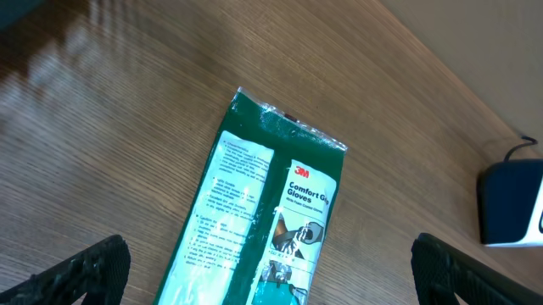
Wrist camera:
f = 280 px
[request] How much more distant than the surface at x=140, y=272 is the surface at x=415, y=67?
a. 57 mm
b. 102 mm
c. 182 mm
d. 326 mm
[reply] c. 182 mm
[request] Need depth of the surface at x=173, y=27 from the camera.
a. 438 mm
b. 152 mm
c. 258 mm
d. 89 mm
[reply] c. 258 mm
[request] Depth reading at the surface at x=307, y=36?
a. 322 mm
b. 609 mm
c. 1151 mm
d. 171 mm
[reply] a. 322 mm
